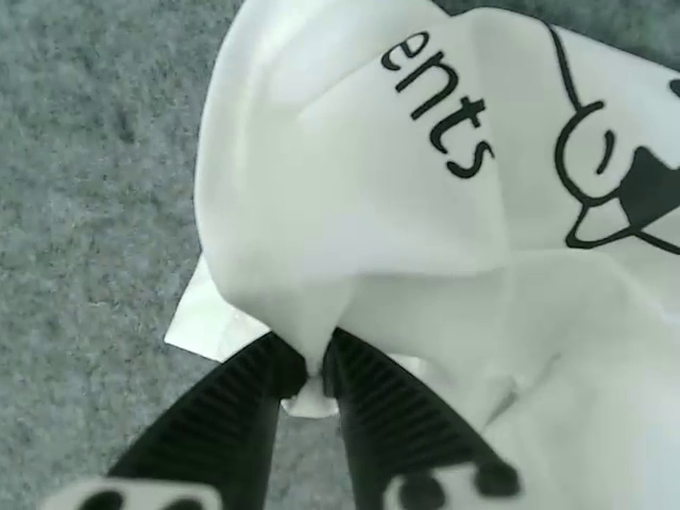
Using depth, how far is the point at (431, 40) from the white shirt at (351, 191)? About 0.044 m apart.
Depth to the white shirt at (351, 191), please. About 0.131 m from the camera.
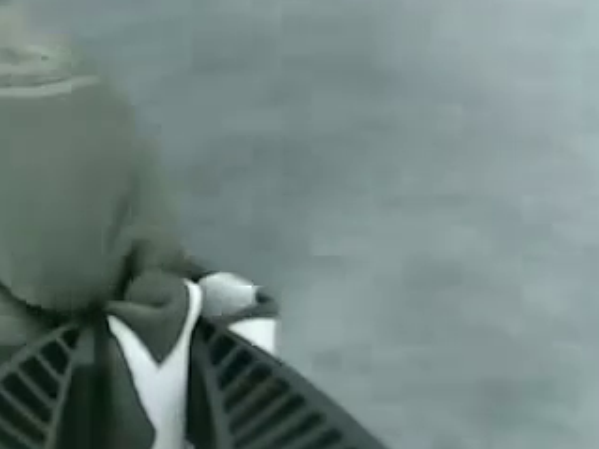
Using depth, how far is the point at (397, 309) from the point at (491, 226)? About 0.042 m apart.
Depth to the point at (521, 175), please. About 0.295 m from the camera.
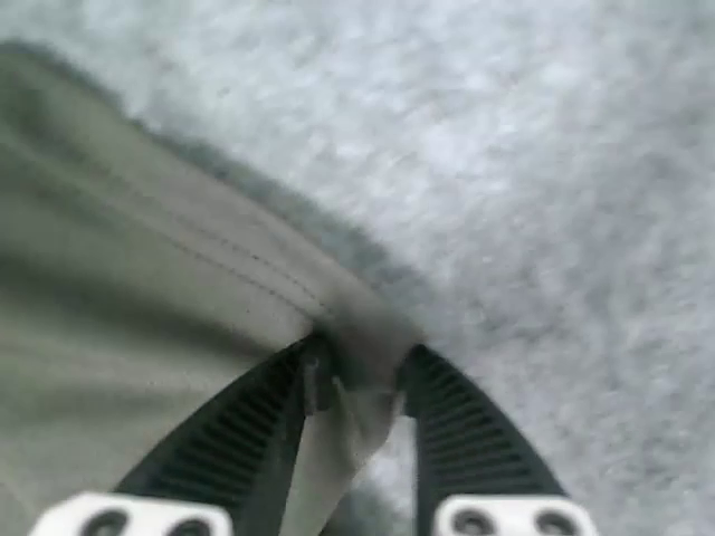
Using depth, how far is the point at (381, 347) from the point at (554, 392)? About 0.047 m apart.
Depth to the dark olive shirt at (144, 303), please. About 0.127 m from the camera.
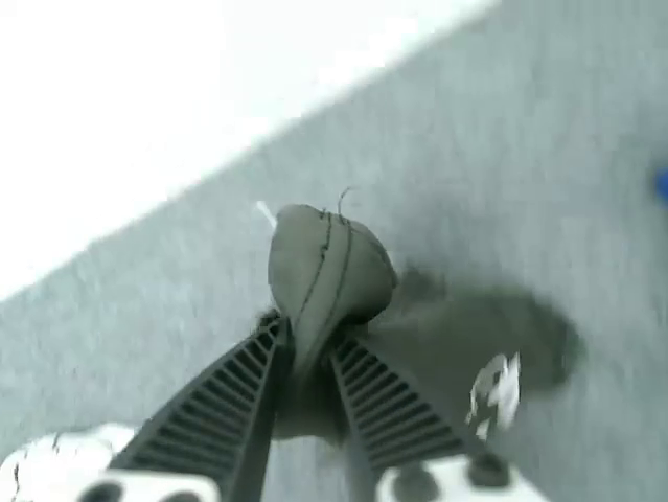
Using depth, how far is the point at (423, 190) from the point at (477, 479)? About 0.378 m apart.
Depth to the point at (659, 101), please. About 0.424 m from the camera.
